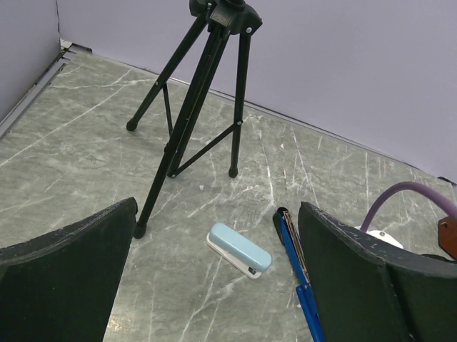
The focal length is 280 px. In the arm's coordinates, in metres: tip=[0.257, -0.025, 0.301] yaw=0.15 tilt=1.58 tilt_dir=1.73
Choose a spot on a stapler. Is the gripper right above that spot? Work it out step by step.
Stapler: pixel (289, 239)
Spot straight below the gripper: (140, 319)
Error right in the image ≈ 0.223 m
Error up in the image ≈ 0.144 m
Image right, in the arm's axes = (cos(yaw), sin(yaw)) = (cos(0.15), sin(0.15)) = (0.989, 0.149)
Image up, in the arm's axes = (-sin(yaw), cos(yaw)) = (-0.149, 0.989)
Move = error right · image right + error up · image up = 0.223 · (0.989, 0.149) + 0.144 · (-0.149, 0.989) = (0.199, 0.176) m
New position = tip + move = (0.257, -0.025) + (0.199, 0.176) = (0.456, 0.151) m
Distance to move = √(0.199² + 0.176²) = 0.266 m
Lined up (within 0.02 m)? 0.266 ≥ 0.02, so no
